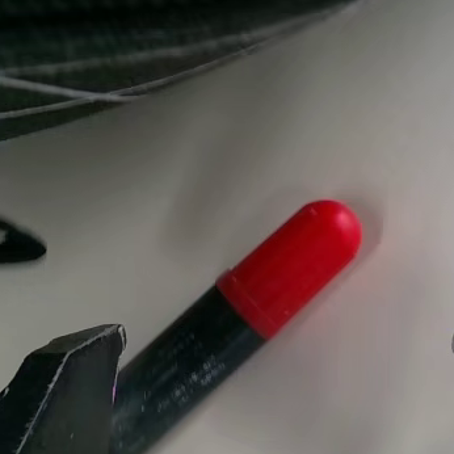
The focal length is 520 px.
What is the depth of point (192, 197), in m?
0.130
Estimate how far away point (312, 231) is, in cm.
11.5
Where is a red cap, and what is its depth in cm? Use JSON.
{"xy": [314, 246], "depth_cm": 11.5}
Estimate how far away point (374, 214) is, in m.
0.119
